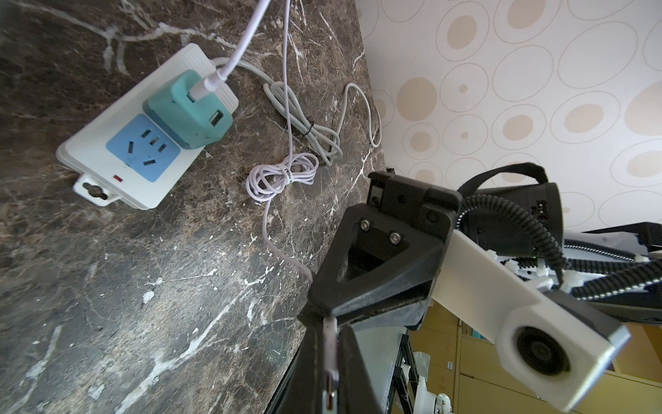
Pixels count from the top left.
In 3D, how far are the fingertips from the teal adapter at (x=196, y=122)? 0.147 metres
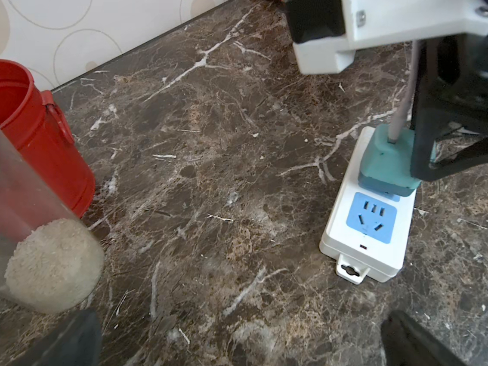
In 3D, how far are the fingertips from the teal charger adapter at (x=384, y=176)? 0.171 metres
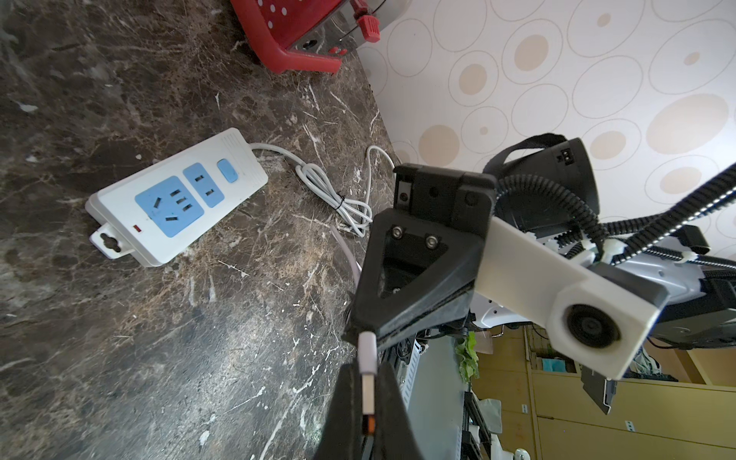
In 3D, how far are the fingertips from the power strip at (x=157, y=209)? 0.186 metres
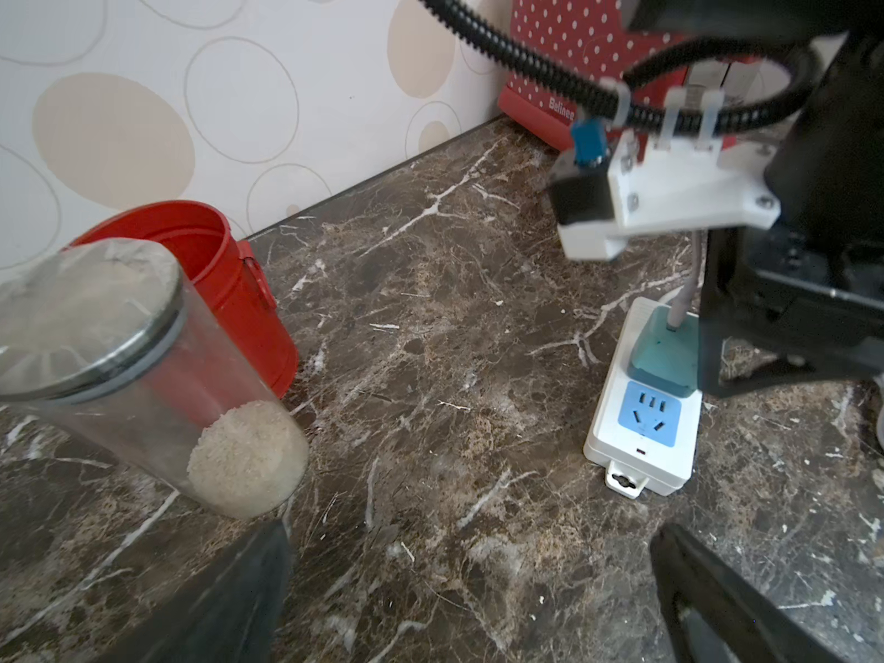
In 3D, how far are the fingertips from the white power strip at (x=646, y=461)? 0.166 metres
